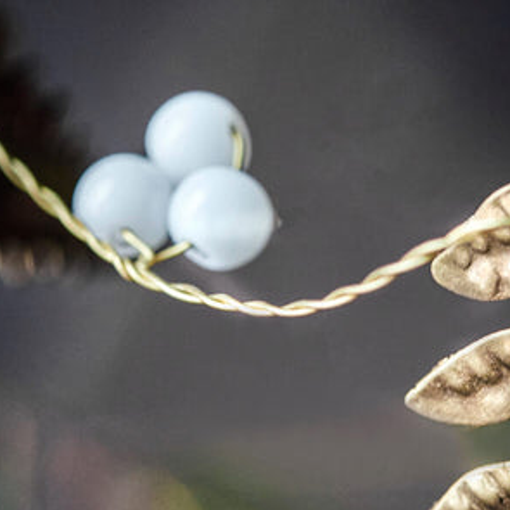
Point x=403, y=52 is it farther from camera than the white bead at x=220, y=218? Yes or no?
Yes.

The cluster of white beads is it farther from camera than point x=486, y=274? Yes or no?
Yes.

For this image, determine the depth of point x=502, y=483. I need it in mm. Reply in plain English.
Relative to the camera, point x=502, y=483 sits at a depth of 80 mm.

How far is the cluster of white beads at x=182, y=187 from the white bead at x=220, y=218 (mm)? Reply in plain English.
The actual distance between the cluster of white beads at x=182, y=187 and the white bead at x=220, y=218 is close to 6 mm.

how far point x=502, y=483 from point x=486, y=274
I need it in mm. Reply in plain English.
The straight-line distance between point x=502, y=483 and point x=486, y=274 is 15 mm.

